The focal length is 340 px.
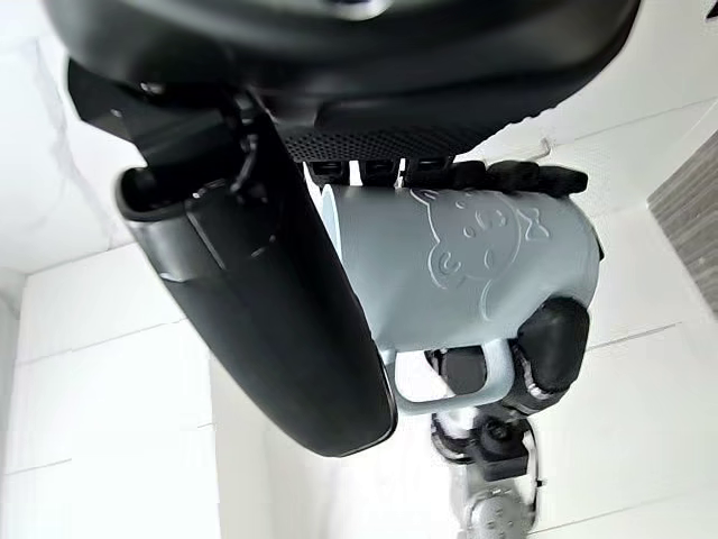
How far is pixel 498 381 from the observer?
5.97 inches

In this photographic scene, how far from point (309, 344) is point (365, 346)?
17mm

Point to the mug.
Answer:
(482, 263)

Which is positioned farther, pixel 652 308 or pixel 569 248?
pixel 652 308

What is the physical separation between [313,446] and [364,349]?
0.101 ft

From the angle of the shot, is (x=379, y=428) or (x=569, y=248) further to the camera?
(x=569, y=248)

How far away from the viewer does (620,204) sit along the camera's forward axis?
85.4 centimetres

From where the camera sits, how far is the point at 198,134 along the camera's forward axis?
55 millimetres

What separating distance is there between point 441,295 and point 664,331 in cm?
113.1

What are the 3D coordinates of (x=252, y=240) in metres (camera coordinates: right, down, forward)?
(-0.019, -0.007, 0.061)

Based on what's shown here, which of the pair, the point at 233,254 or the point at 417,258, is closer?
the point at 233,254

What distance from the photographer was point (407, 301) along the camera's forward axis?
125 millimetres

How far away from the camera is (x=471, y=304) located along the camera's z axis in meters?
0.134

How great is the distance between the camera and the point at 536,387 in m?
0.156

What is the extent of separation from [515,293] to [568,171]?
0.064 m

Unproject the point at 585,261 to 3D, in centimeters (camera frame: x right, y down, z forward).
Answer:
(9.7, -0.8, 14.4)

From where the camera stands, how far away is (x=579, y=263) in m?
0.143

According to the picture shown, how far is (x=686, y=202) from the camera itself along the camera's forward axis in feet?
2.899
